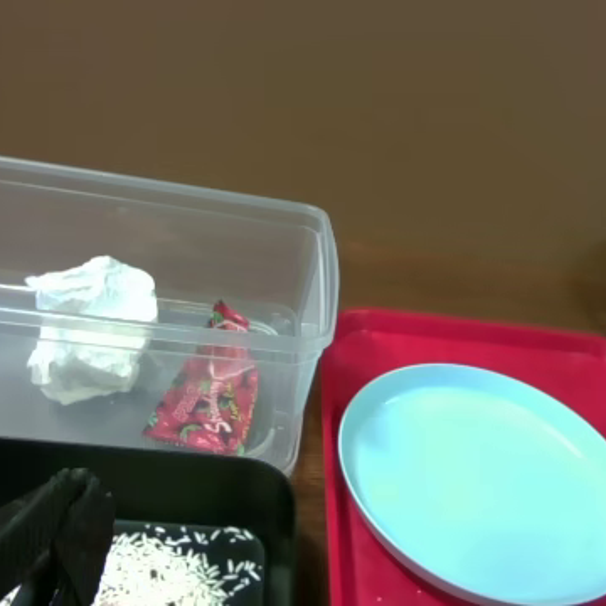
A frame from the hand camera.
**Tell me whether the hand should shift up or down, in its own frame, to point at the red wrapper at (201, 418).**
Move down.

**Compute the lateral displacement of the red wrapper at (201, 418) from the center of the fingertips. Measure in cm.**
That's 10.1 centimeters left.

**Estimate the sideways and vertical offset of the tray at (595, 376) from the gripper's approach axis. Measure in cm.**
Aligning the claw with the tray at (595, 376) in gripper coordinates takes 19.4 centimeters right and 19.5 centimeters down.

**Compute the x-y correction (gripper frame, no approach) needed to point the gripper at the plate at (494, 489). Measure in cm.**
Move the gripper 7.5 centimeters right and 17.8 centimeters down.

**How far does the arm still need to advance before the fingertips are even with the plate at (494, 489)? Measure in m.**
Approx. 0.181 meters.

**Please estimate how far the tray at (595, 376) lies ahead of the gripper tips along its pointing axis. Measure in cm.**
33.2 centimeters ahead.

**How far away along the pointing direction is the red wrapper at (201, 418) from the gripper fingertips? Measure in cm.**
18.7 centimeters.

